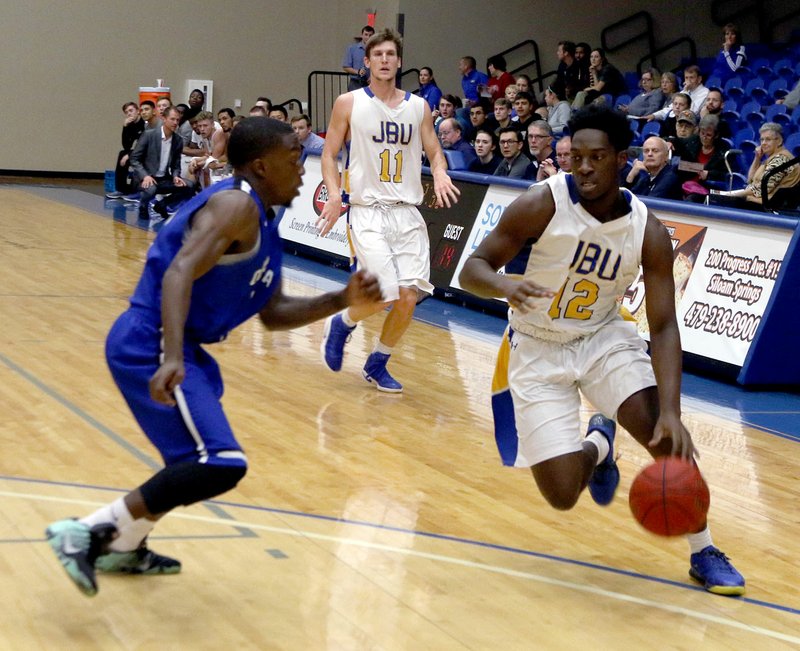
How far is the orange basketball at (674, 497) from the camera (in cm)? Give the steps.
Opposite edges: (628, 497), (710, 497)
Actual size ≈ 28.6 cm
Apparent size = 710 - 628 = 82 px
Focal length ≈ 1190 px
Distance = focal length × actual size / apparent size = 1190 × 28.6 / 82 = 415.0 cm
